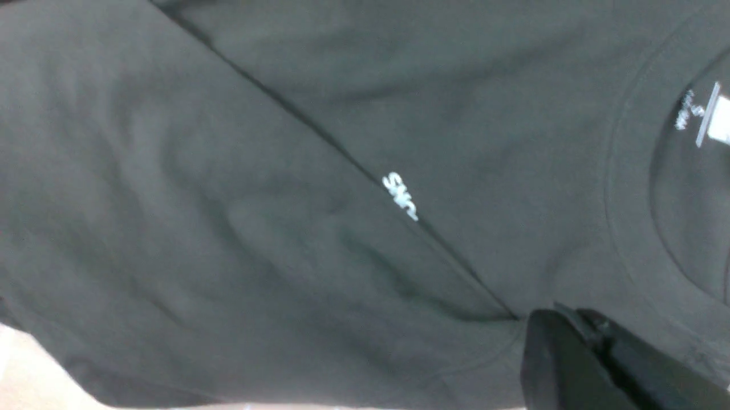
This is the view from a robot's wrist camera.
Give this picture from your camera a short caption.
Gripper over a dark grey shirt
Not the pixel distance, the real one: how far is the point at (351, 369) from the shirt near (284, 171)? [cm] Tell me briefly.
About 11.2cm.
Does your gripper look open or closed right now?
It looks closed
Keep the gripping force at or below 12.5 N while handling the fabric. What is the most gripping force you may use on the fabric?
12.5 N
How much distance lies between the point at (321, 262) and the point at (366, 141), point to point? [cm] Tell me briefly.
That's roughly 6.9cm.
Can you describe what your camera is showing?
A dark grey garment, likely a shirt, lies spread over a pale surface with small white lettering on it, and a dark gripper reaches in from the bottom right.
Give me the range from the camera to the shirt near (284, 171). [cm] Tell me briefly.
27.4cm.
